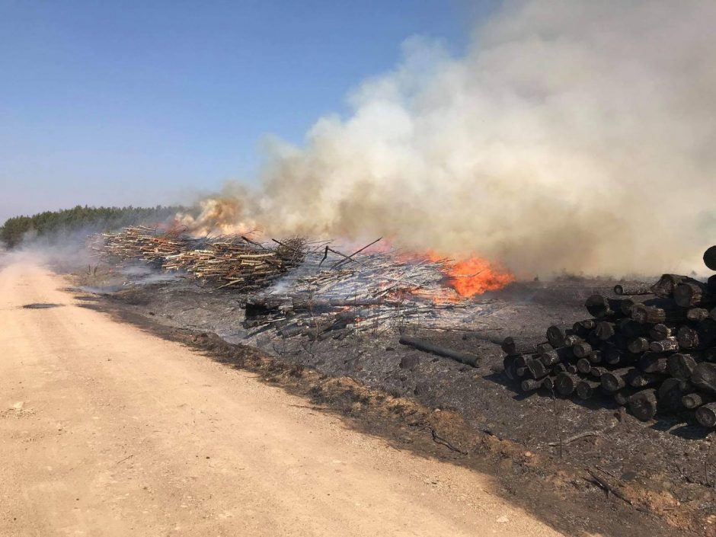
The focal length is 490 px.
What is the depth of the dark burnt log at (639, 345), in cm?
610.5
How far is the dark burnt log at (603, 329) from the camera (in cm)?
652.3
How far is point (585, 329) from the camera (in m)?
6.89
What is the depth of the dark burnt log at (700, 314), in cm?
587.9
